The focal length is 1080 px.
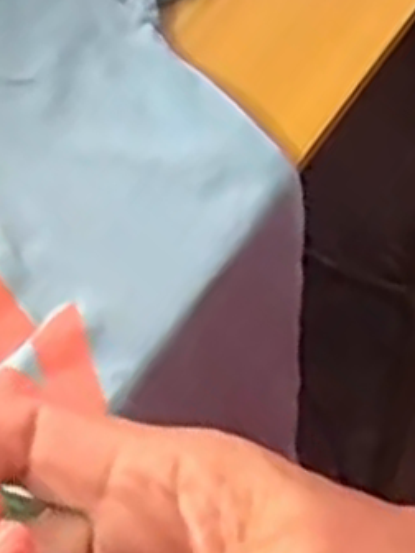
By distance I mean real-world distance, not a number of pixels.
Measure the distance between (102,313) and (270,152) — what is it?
0.09 meters

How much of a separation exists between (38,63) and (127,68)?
36mm

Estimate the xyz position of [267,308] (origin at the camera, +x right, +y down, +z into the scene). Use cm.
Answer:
(2.3, 1.2, 41.8)

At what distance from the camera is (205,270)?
0.38m

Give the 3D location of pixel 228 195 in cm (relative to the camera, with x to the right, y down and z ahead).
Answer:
(0.7, -2.9, 38.4)

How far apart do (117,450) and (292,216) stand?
170 mm

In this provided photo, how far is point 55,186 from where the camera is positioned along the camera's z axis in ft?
1.28

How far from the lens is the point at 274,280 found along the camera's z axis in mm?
413

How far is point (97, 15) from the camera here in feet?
1.39

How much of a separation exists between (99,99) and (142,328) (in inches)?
3.82

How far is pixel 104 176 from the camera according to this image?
1.282 feet

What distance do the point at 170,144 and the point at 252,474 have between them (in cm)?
18.3

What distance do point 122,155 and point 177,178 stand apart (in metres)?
0.02

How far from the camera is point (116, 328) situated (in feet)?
1.18

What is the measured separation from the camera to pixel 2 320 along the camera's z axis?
1.178ft

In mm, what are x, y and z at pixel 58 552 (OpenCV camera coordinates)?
(-34, 62, 252)

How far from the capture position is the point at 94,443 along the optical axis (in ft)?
0.82

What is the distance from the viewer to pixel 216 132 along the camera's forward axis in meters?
0.40
